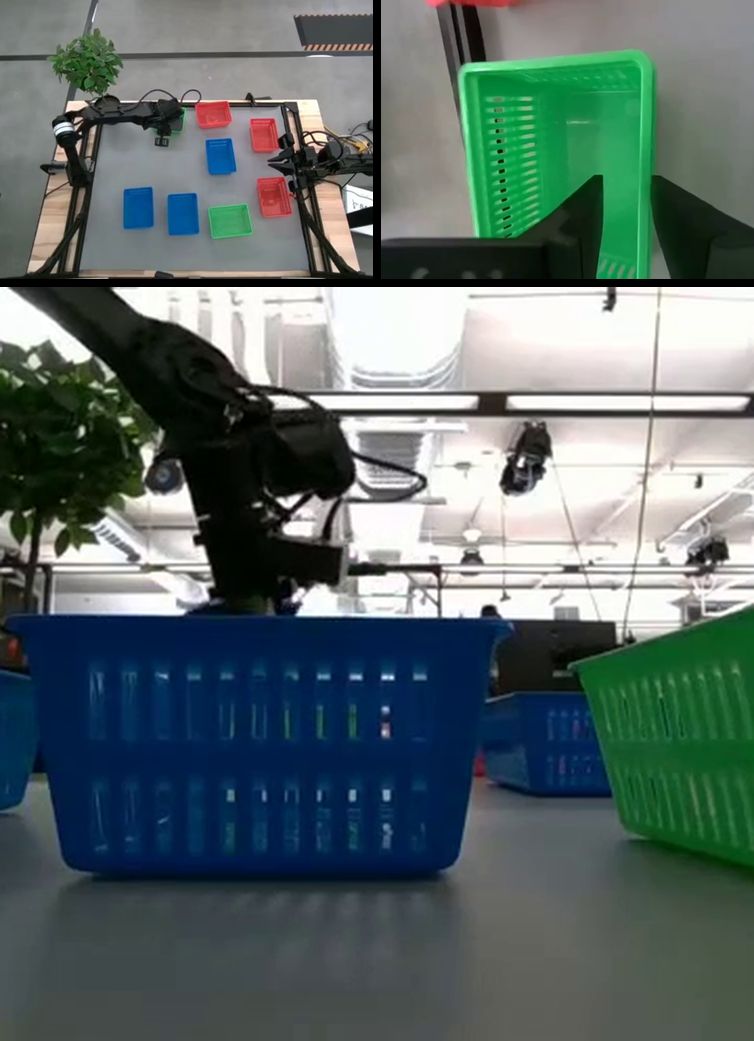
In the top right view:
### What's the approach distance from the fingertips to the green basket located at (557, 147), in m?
Something like 0.084 meters.

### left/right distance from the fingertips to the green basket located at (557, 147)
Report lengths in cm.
That's 4.7 centimeters left.

